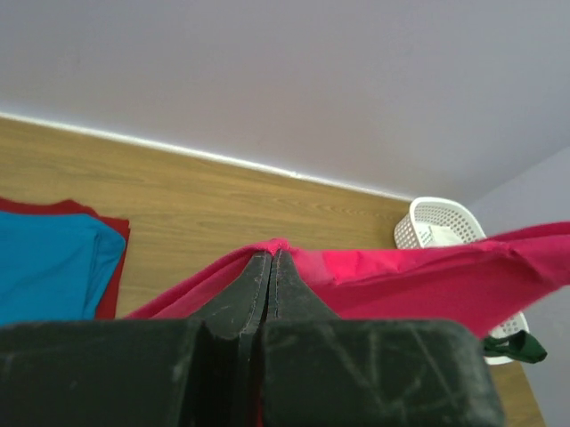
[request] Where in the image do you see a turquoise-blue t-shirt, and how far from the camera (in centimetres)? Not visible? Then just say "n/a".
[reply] (44,268), 41.8 cm
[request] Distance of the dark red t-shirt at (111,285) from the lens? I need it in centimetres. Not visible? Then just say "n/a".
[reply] about 46.4 cm
